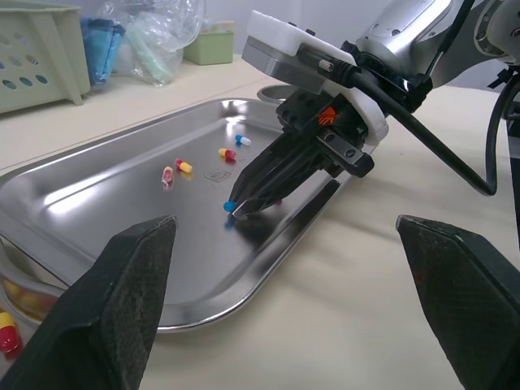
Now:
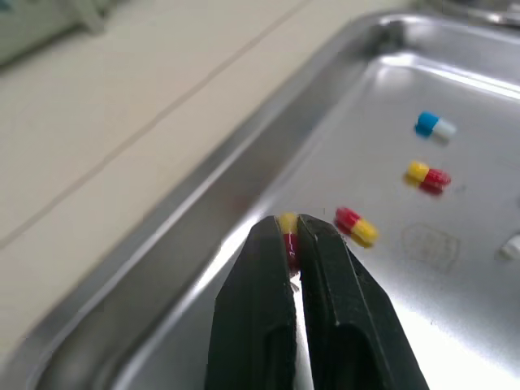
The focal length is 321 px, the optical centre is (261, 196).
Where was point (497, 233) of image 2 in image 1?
hidden
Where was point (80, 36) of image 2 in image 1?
[64, 106]
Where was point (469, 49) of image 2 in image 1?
[269, 114]
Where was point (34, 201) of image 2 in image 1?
[21, 161]
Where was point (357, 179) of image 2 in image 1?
[193, 156]
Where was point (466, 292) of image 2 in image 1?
[224, 185]
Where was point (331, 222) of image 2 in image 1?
[174, 168]
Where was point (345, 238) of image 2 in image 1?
[177, 171]
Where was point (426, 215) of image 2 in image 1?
[220, 166]
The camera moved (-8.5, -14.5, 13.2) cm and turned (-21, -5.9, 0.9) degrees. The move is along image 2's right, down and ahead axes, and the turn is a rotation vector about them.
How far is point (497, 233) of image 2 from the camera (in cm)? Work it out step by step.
Same point in image 1: hidden, so can't triangulate
Estimated depth ≈ 13.7 cm
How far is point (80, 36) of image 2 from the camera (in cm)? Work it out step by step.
Same point in image 1: (64, 106)
Lens distortion: small
Corrected for the turn = (64, 106) rotated by (21, 5.9, -0.9) degrees = (73, -28)
Parallax in y = -28 − 36 = -64 px
Pixels from centre = -28 − 196 = -224 px
Depth = (focal length × move down − pixels from centre × move ahead) / parallax = (321 × (-14.5) − (-224) × 13.2) / (-64) = (-4654.5 − (-2956.8)) / (-64) = -1697.7 / (-64) = 26.5 cm
